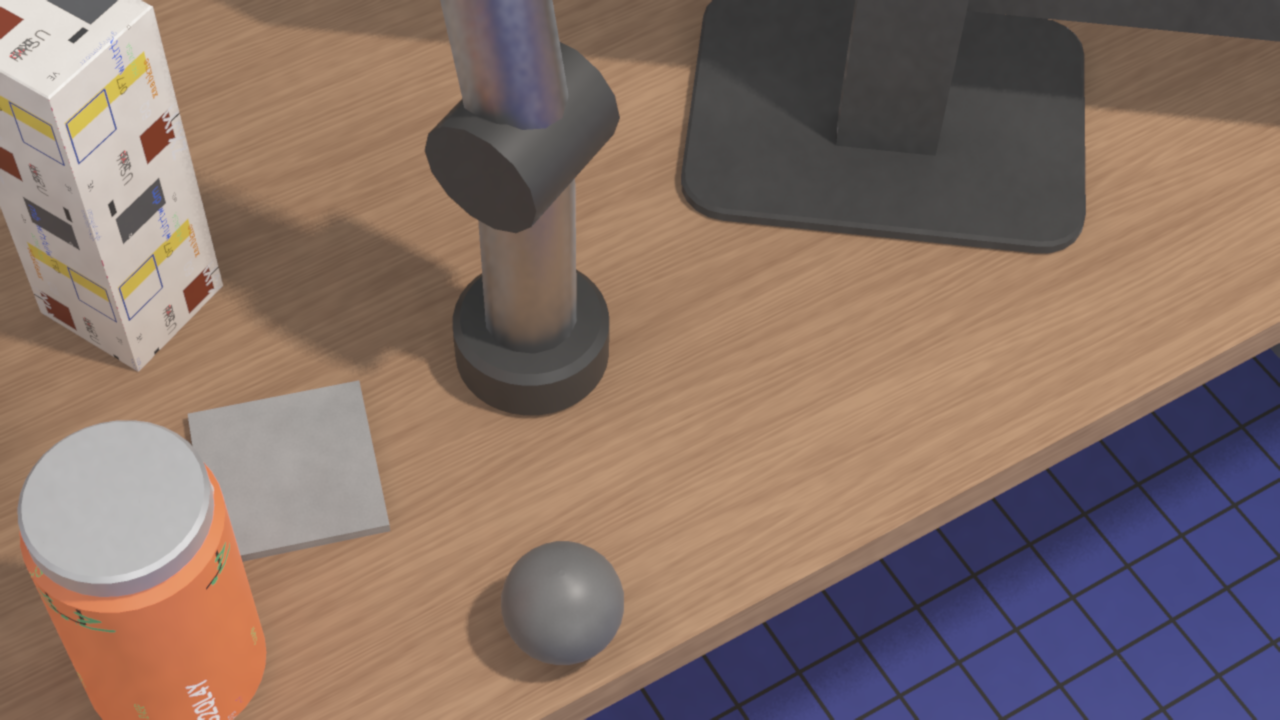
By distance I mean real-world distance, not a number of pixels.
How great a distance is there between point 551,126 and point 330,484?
22.9 cm

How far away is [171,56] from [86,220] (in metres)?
0.250

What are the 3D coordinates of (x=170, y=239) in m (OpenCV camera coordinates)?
(-0.232, -0.059, 0.994)

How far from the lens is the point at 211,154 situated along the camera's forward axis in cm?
111.2

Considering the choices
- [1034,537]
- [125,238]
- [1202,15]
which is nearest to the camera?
[125,238]

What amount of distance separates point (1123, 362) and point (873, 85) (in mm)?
195

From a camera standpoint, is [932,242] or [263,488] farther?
[932,242]

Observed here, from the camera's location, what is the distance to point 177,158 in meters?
0.965

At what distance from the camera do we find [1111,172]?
1.117m

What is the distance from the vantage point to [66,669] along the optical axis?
934 mm

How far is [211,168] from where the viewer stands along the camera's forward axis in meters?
1.106

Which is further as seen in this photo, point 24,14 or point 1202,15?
point 1202,15

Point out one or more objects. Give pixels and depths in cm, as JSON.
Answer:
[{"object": "tile", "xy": [294, 469], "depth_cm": 99.0}, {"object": "box", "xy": [100, 174], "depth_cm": 91.7}]

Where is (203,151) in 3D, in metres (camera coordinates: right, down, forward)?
(-0.241, -0.115, 1.113)

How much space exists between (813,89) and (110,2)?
0.412 metres

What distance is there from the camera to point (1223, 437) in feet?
5.908

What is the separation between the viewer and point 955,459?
39.70 inches

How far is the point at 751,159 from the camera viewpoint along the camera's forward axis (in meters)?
1.104
